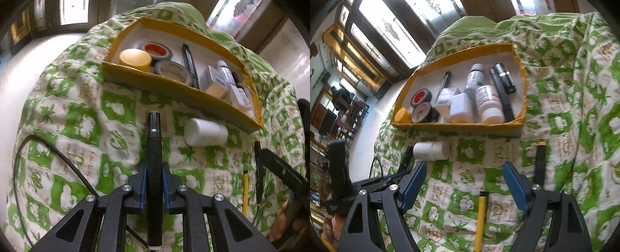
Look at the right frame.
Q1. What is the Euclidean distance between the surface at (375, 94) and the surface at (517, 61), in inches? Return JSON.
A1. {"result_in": 120.8}

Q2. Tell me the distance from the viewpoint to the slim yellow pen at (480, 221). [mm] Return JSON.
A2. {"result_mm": 117}

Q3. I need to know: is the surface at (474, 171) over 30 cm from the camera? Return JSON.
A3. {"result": false}

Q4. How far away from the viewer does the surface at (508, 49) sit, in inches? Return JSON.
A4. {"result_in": 7.6}

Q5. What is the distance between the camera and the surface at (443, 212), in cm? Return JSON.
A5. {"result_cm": 14.3}

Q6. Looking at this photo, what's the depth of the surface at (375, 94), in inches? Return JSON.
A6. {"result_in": 85.1}

